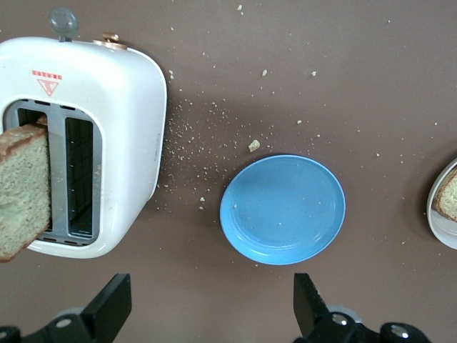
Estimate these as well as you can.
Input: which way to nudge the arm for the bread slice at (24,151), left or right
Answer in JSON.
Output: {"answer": "left"}
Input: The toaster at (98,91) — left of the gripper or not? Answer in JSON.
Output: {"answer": true}
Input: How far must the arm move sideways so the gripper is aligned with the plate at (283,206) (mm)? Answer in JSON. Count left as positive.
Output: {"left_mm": -95}
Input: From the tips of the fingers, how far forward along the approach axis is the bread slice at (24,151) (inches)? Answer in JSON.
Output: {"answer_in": 2.9}
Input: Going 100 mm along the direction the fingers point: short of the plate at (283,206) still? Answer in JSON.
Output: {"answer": true}
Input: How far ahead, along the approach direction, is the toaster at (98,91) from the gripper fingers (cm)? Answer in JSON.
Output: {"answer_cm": 8.3}
